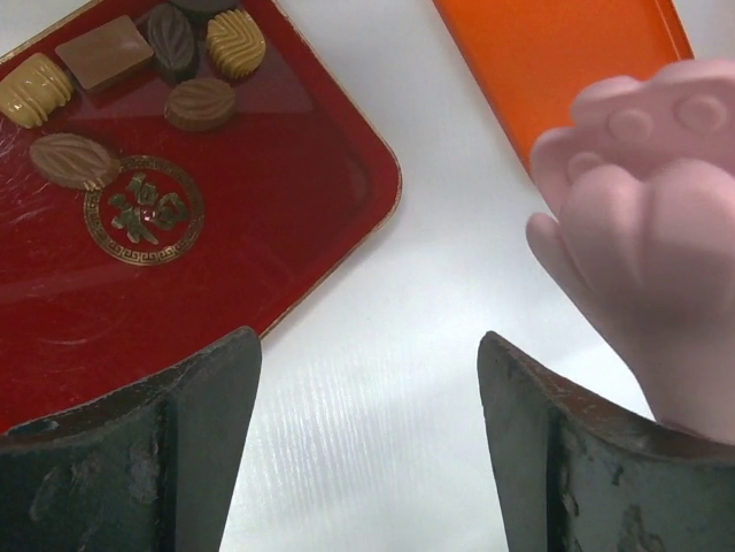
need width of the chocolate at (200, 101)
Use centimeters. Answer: ~3.4 centimeters.
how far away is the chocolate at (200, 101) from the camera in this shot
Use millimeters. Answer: ~249 millimeters.
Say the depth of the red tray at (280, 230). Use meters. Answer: ~0.277 meters.
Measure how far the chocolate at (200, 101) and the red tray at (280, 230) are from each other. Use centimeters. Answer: ~7.7 centimeters.
